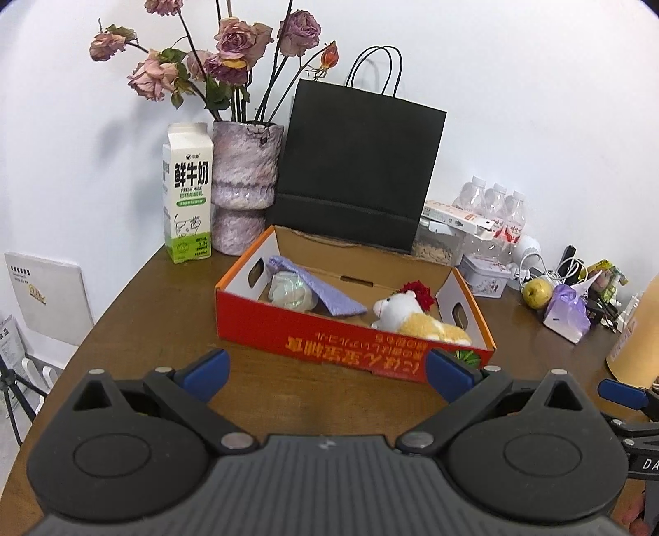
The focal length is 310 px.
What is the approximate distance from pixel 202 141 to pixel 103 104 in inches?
13.80

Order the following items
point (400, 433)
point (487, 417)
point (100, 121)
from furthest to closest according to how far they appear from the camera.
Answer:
point (100, 121)
point (400, 433)
point (487, 417)

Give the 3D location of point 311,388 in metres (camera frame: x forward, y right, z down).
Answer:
(0.313, -0.018, 0.121)

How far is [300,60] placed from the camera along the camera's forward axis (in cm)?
46.9

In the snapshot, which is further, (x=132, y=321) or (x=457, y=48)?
(x=457, y=48)

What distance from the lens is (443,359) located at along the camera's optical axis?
122mm

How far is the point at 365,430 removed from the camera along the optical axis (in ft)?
0.903

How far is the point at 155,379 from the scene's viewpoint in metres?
0.084

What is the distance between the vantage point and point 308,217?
0.521m

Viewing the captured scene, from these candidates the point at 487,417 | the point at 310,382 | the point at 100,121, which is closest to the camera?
the point at 487,417

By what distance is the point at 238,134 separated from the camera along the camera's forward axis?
1.412 feet

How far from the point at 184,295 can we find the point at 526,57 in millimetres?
846

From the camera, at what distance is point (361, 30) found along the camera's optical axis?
452mm

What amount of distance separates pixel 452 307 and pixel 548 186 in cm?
47.9

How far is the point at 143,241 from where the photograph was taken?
2.078ft

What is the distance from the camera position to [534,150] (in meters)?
0.568

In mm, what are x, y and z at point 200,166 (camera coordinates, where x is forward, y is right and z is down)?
(433, -200, -170)

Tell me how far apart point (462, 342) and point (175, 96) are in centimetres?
50.5

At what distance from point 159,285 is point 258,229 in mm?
205

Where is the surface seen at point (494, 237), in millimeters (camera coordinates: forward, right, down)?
(618, 374, -84)

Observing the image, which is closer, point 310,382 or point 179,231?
point 310,382

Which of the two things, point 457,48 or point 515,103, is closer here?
point 457,48

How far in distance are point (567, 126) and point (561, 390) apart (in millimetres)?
812
